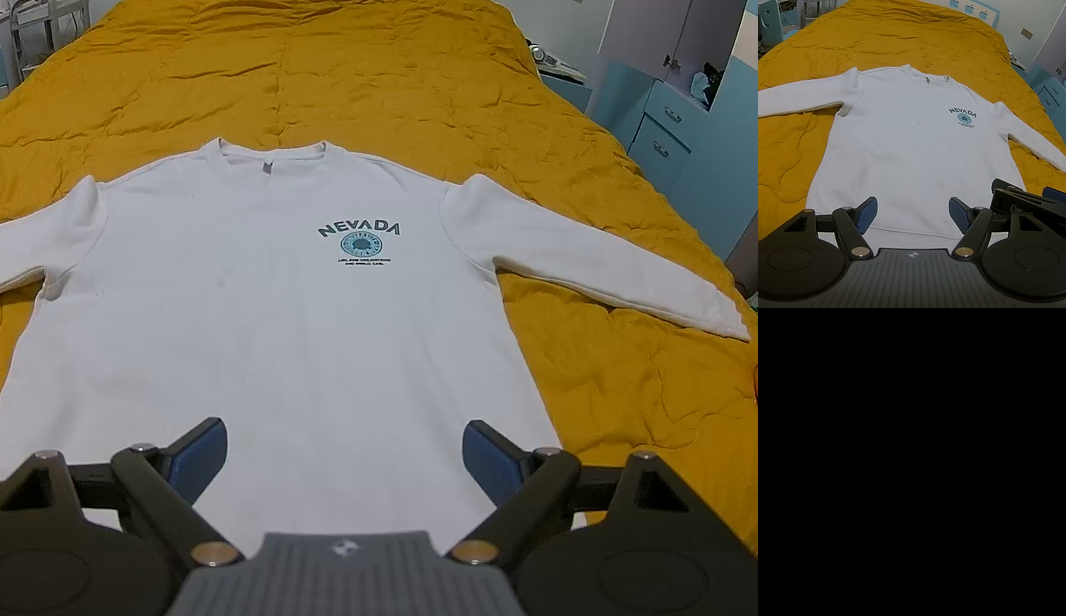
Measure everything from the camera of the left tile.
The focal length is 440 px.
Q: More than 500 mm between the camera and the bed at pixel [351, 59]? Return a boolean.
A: true
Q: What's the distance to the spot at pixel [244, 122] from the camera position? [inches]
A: Its depth is about 29.3 in.
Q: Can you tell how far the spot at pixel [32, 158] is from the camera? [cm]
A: 60.5 cm or so.
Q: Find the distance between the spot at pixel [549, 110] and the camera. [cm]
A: 97.6 cm.
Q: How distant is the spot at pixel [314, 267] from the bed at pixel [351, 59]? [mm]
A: It comes to 938 mm.
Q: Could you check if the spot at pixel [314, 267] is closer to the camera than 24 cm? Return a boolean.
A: false
